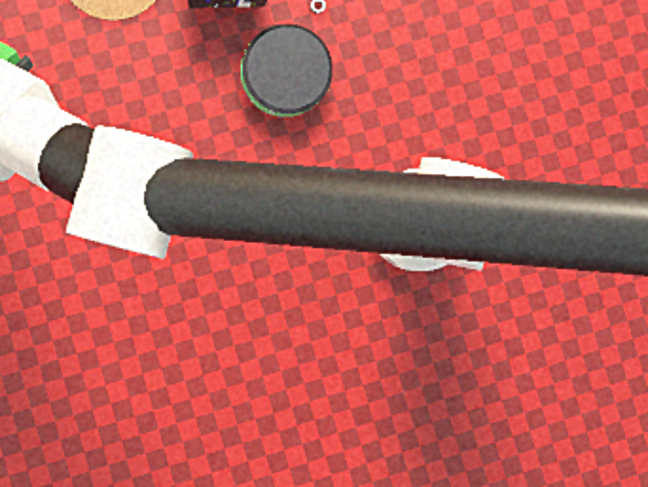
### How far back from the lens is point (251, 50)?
1.35 meters

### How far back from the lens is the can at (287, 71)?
1.35 meters

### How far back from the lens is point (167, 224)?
1.02 meters

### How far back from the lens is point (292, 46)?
1.35 meters

